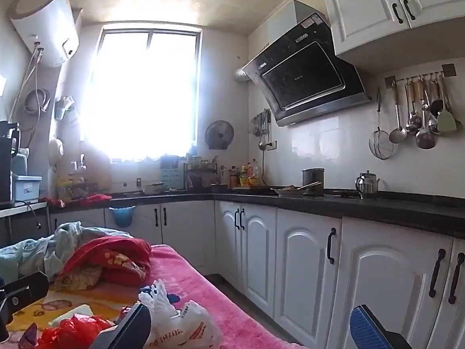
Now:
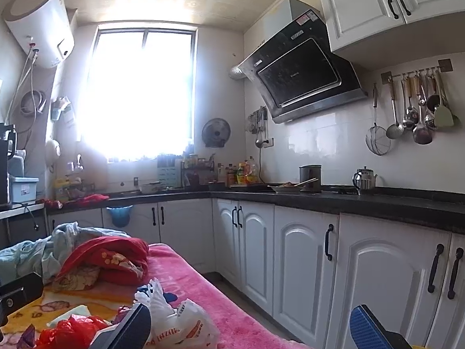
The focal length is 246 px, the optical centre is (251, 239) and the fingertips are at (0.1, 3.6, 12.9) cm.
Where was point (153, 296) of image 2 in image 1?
[157, 297]
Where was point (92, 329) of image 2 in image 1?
[95, 329]
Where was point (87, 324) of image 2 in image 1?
[90, 324]
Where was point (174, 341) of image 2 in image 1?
[177, 342]
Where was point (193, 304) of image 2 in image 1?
[196, 305]
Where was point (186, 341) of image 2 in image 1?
[190, 342]
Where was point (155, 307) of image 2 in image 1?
[158, 308]
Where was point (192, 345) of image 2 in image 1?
[195, 347]
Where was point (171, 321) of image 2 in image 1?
[174, 322]
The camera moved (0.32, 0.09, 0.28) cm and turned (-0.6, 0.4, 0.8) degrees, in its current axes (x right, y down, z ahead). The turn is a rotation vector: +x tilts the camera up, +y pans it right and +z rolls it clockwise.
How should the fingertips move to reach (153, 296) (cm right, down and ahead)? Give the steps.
In image 1: (157, 297)
Lens distortion: small
With the camera's turn undone = (157, 297) rotated by (0.6, -0.4, -0.8) degrees = (156, 296)
Parallax in x = 156 − 153 = 3 px, too small to triangulate
Estimated depth ≈ 27.8 cm
Right of the camera ≈ -12.0 cm
Down from the camera ≈ 7.0 cm
Offset = (right, down, depth) − fingertips = (-12.0, 7.0, 27.8) − (0.1, 3.6, 12.9) = (-12.1, 3.4, 14.9) cm
Between the fingers? no
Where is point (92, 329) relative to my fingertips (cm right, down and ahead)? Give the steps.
In image 1: (95, 329)
Lens distortion: too large to triangulate
Estimated depth ≈ 25.0 cm
Right of the camera ≈ -20.3 cm
Down from the camera ≈ 11.5 cm
Offset = (right, down, depth) − fingertips = (-20.3, 11.5, 25.0) − (0.1, 3.6, 12.9) = (-20.4, 7.9, 12.1) cm
Between the fingers? no
